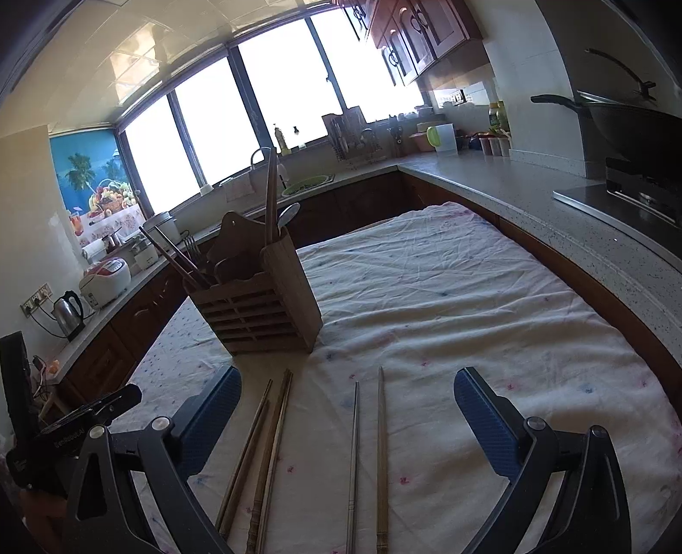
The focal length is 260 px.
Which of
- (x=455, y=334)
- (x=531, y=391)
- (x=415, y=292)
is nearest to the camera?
(x=531, y=391)

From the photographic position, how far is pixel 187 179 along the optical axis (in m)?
1.94

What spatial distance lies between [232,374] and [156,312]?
4.736 feet

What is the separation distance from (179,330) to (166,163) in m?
2.16

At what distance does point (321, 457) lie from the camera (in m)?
0.19

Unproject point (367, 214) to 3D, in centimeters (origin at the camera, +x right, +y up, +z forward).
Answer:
(14.0, 33.2, 137.8)

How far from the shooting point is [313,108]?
1729mm

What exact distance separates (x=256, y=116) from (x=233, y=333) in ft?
6.63

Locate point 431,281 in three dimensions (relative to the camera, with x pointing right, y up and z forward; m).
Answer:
(0.128, -0.005, 0.360)

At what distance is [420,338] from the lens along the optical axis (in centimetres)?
27.3

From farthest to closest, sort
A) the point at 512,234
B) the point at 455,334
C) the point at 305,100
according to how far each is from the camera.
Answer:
the point at 305,100 > the point at 512,234 > the point at 455,334

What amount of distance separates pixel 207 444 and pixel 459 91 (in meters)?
1.80

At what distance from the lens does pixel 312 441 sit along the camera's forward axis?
0.20 m

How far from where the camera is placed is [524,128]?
57.6 cm

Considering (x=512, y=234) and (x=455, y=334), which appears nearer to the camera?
(x=455, y=334)

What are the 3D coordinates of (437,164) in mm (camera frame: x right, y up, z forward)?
(378, 452, 933)

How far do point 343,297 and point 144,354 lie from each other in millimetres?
1199

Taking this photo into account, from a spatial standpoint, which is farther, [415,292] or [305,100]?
[305,100]

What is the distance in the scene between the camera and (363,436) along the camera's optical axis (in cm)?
19.3

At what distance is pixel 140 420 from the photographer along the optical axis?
0.903 feet

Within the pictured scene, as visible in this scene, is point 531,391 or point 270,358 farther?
point 270,358

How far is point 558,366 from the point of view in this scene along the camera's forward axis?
169mm

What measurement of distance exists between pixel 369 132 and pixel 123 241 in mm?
1956
